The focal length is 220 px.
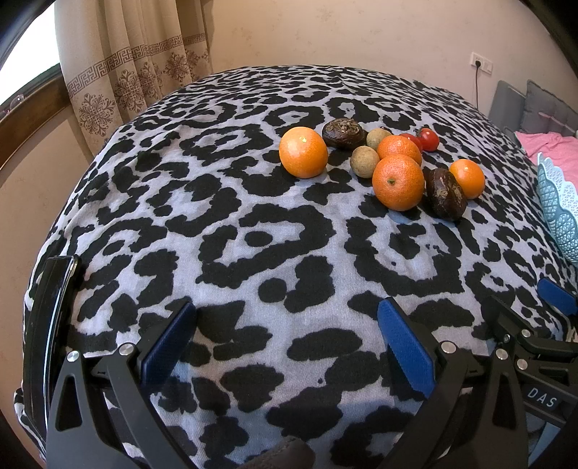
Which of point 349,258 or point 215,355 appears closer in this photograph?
point 215,355

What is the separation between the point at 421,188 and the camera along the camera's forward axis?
0.128 meters

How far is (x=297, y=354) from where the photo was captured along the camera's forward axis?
0.095 m

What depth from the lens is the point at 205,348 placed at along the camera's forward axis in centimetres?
9.6

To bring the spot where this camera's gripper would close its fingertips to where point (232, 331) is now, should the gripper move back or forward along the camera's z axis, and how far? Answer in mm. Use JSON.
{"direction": "back", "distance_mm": 28}

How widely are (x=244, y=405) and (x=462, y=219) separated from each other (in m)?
0.199

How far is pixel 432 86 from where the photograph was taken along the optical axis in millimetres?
372

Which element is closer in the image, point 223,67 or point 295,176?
point 295,176

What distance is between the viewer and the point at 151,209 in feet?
0.510

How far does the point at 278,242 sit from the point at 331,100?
0.750ft

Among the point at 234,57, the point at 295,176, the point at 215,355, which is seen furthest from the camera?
the point at 234,57

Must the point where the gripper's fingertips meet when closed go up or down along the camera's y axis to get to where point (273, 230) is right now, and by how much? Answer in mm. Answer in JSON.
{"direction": "up", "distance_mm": 40}

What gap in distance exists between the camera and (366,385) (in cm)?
8.3

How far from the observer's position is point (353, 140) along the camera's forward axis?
0.183 meters

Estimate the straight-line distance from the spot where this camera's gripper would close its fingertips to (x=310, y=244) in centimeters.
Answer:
3.5

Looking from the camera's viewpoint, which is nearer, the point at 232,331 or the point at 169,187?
the point at 232,331

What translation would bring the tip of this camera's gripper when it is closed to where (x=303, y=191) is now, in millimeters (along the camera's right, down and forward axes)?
(12, -68, 27)

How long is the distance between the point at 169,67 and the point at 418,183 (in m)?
0.998

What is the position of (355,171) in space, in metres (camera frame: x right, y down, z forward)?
(0.054, -0.052, 0.163)

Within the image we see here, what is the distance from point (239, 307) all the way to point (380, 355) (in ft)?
0.250

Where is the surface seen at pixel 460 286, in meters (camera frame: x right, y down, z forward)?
(0.114, 0.032, 0.110)

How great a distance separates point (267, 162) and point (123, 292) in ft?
0.493

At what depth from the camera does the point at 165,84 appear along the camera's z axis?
648mm

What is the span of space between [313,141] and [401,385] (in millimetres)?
165

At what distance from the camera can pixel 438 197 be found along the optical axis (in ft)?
0.429

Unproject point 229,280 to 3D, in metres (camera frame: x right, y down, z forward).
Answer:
(-0.032, 0.023, 0.119)

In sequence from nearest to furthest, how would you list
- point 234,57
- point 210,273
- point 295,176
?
point 210,273, point 295,176, point 234,57
